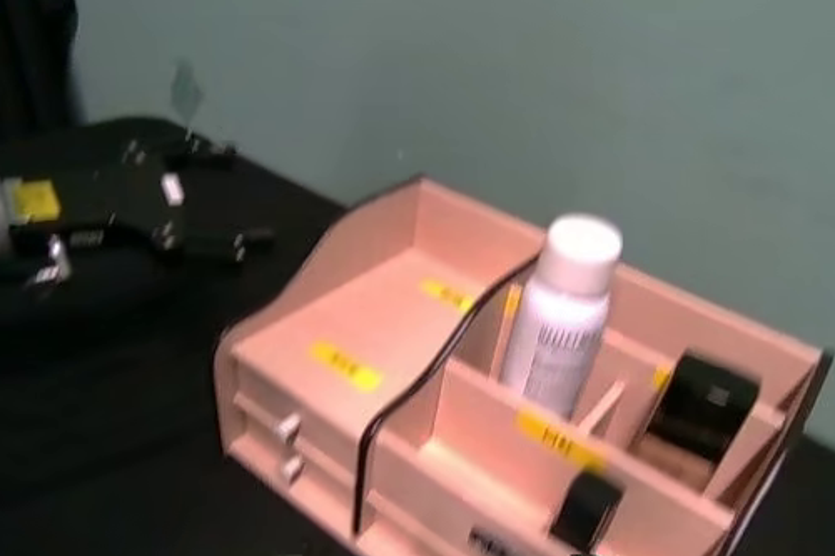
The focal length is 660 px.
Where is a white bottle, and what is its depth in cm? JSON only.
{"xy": [555, 338], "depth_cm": 31.5}
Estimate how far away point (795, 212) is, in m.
0.454
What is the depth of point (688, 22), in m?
0.440
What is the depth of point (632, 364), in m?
0.353
